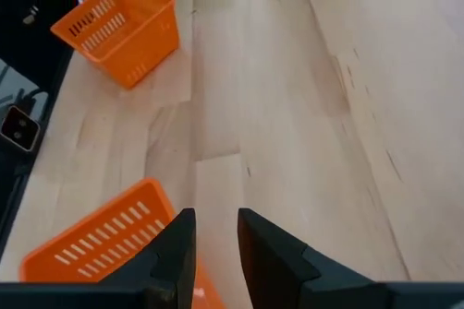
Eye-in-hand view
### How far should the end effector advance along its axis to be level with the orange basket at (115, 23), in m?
0.387 m.

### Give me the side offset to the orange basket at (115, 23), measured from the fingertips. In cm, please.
Left by 12.4 cm.

